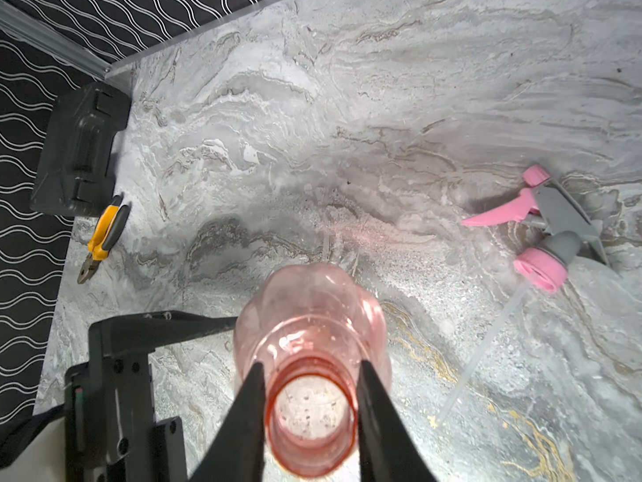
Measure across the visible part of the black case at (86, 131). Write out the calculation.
Real span ≈ 23.5 cm
Edge pixels: (66, 215), (98, 82)
Span in the image = sqrt((98 - 66)^2 + (215 - 82)^2) = 137 px
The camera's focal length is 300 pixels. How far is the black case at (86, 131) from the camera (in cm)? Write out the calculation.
Distance = focal length * real span / span in the image = 300 * 23.5 / 137 = 51.5 cm
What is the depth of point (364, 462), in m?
0.080
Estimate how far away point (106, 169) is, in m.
0.592
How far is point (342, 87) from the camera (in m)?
0.359
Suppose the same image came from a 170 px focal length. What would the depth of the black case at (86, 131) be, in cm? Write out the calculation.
Distance = focal length * real span / span in the image = 170 * 23.5 / 137 = 29.2 cm
